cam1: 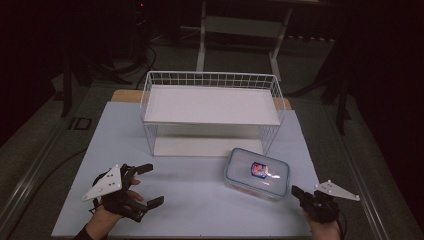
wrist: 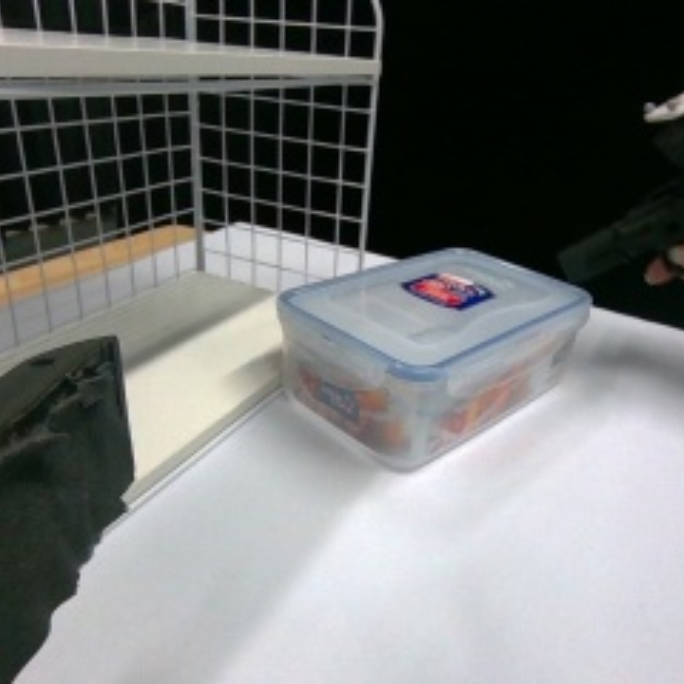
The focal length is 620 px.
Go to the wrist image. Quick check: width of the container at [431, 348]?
I'd estimate 19.8 centimeters.
